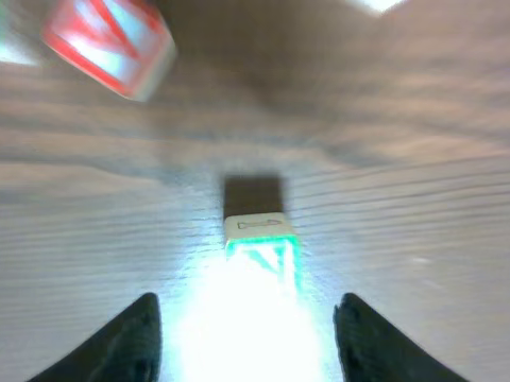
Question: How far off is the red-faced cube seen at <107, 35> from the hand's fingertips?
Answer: 105 millimetres

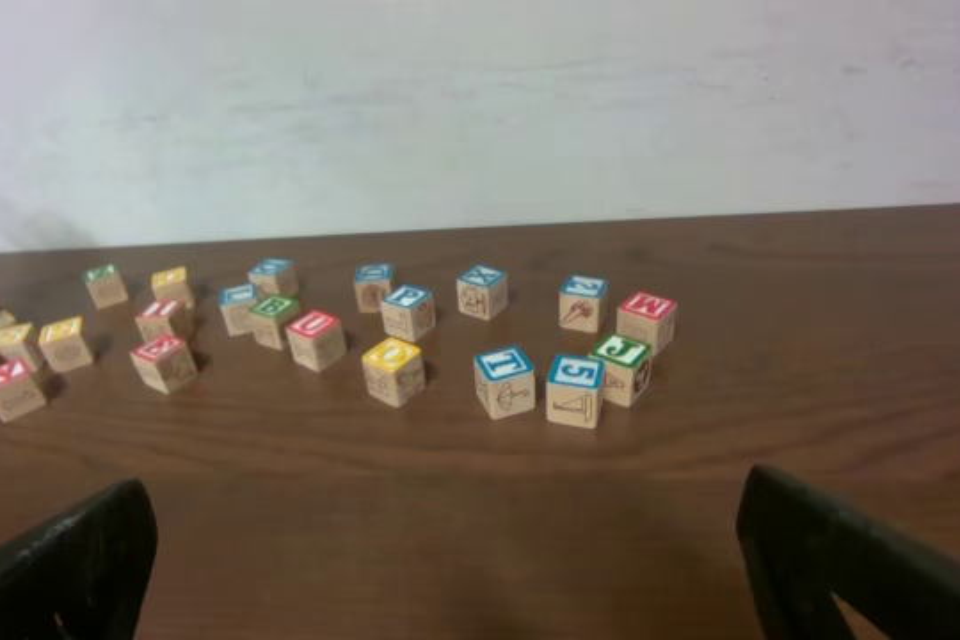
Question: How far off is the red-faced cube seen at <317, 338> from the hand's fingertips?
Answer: 328 millimetres

